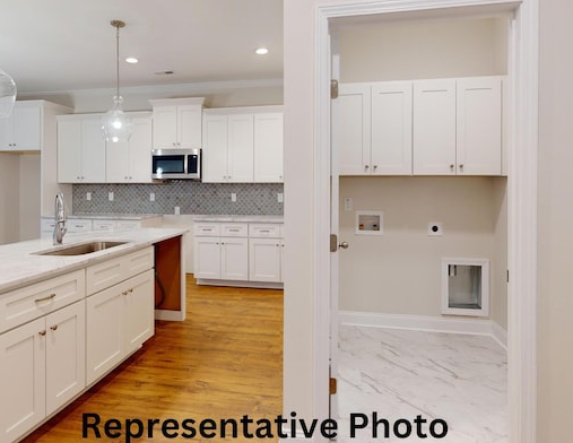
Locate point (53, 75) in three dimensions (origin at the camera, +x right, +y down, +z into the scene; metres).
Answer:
(-3.11, -1.95, 5.44)

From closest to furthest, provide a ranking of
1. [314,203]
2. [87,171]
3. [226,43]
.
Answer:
[314,203]
[226,43]
[87,171]

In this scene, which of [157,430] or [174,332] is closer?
[157,430]

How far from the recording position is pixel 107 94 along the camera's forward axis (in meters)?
6.27

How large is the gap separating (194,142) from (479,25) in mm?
3643

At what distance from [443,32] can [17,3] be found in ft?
11.7

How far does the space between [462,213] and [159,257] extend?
2760mm

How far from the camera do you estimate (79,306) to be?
230 cm

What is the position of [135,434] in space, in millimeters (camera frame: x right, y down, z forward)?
(-775, 1088, 2097)

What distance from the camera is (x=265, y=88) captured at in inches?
235

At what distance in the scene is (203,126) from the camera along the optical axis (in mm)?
5757

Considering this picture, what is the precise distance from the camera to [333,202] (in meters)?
2.05

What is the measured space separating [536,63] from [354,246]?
225 centimetres

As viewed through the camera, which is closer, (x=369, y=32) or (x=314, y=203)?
(x=314, y=203)

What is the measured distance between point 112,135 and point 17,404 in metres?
2.61

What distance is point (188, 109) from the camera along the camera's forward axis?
18.9 ft

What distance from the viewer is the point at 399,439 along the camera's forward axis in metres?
2.15

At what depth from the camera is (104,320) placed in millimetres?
2584

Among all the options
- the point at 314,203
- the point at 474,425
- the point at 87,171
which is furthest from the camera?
the point at 87,171

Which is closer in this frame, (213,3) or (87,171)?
(213,3)

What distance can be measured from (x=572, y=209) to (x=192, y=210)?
16.8ft

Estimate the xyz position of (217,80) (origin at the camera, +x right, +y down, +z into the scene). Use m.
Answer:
(-0.98, -1.99, 5.91)

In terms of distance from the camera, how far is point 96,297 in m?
2.47
